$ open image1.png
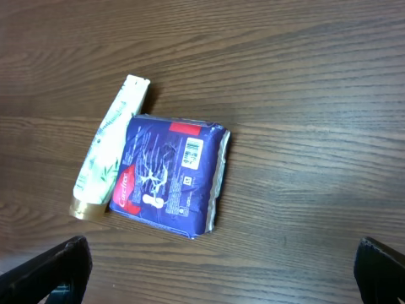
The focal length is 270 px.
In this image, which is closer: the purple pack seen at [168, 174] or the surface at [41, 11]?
the purple pack seen at [168, 174]
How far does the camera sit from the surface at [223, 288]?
34 centimeters
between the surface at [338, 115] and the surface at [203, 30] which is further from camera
the surface at [203, 30]
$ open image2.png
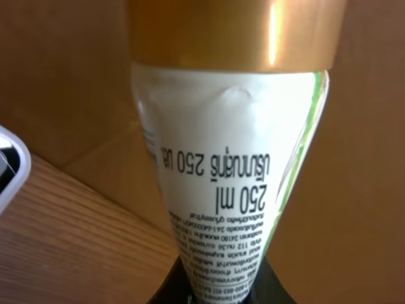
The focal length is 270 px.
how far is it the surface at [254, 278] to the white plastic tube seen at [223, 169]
3 centimeters
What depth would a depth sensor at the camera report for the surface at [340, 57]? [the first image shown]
30 centimeters
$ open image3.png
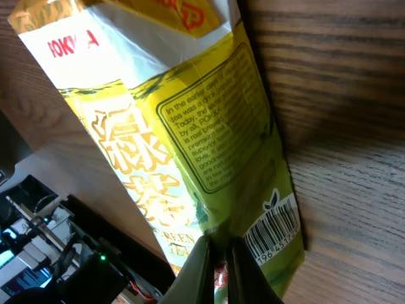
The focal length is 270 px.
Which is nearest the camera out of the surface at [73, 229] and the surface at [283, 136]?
the surface at [283, 136]
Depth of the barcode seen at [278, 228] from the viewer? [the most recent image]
11 centimeters
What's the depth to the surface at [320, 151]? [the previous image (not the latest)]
25 centimeters
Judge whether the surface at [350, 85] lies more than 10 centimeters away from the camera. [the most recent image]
no
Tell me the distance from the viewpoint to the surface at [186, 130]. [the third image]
7 centimeters
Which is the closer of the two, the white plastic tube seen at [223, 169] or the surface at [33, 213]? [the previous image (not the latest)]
the white plastic tube seen at [223, 169]
